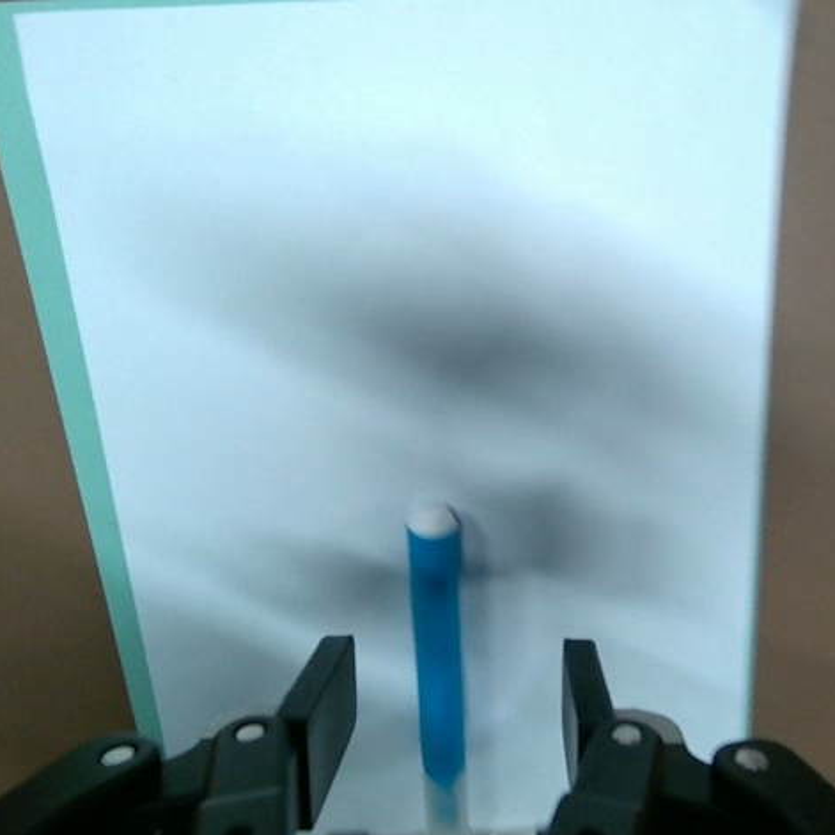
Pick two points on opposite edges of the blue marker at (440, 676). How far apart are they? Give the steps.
Actual size ~ 1.5 cm
Endpoints: (418, 678), (462, 676)
Apparent size = sqrt((462 - 418)**2 + (678 - 676)**2) = 44 px
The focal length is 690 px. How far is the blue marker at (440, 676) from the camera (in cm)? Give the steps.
Depth = focal length * actual size / apparent size = 690 * 1.5 / 44 = 23.5 cm
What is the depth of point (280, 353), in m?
0.210
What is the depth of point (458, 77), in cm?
18.8
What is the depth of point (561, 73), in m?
0.188
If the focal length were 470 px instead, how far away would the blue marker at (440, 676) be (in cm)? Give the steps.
Depth = focal length * actual size / apparent size = 470 * 1.5 / 44 = 16.0 cm
